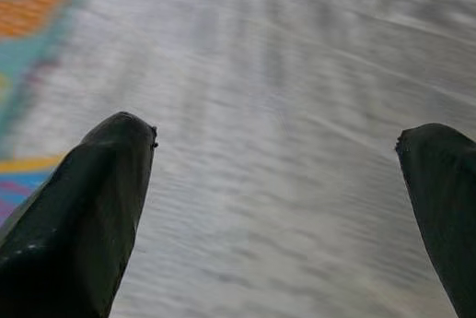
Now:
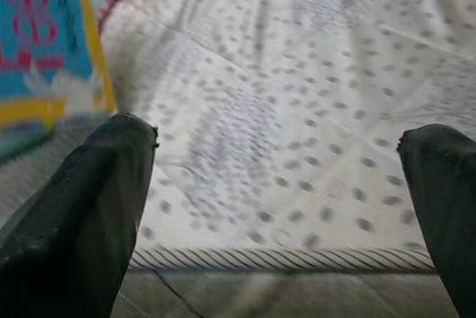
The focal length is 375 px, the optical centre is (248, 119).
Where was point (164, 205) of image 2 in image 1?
hidden
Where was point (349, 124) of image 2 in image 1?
[275, 217]
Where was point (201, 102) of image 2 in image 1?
hidden
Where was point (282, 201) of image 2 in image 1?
[213, 299]
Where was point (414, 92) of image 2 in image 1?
[331, 185]
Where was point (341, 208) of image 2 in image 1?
[266, 305]
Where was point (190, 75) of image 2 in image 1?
hidden
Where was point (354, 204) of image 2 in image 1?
[278, 300]
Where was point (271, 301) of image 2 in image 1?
out of view
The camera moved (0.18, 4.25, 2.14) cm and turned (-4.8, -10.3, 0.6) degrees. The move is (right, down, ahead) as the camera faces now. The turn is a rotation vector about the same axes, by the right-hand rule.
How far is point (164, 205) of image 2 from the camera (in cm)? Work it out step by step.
Same point in image 1: hidden, so can't triangulate
Depth: about 22.5 cm
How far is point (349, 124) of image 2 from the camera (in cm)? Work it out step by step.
Same point in image 1: (275, 217)
Lens distortion: small
Corrected for the turn = (275, 217) rotated by (4.8, 10.3, -0.6) degrees = (344, 186)
Parallax in y = 186 - 124 = 62 px
Pixels from centre = 186 - 119 = 67 px
Depth = (focal length * move down - pixels from centre * move ahead) / parallax = (375 * 4.25 - 67 * 2.14) / 62 = (1593.75 - 143.38) / 62 = 1450.37 / 62 = 23.4 cm
